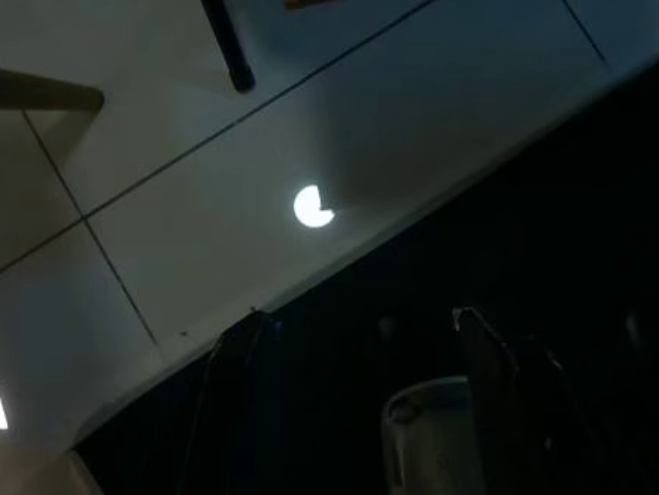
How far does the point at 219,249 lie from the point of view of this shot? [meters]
0.708 meters
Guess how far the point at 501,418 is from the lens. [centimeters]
9.0 centimeters
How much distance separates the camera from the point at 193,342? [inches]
27.7 inches
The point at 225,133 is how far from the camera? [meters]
0.700 meters
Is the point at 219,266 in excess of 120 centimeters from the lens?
No
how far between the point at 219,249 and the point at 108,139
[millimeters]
190 millimeters
